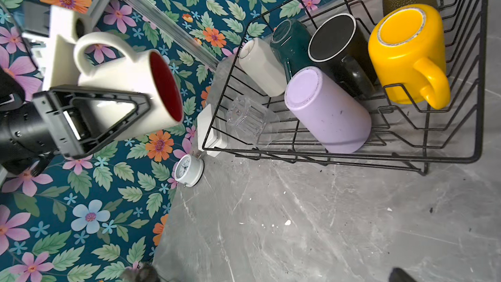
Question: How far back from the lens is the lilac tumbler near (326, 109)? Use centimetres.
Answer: 29.4

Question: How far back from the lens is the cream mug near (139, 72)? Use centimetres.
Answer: 23.7

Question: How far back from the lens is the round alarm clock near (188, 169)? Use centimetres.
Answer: 65.8

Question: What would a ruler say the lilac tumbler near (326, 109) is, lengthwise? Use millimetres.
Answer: 145

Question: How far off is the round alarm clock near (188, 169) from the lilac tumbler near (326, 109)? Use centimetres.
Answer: 49.1

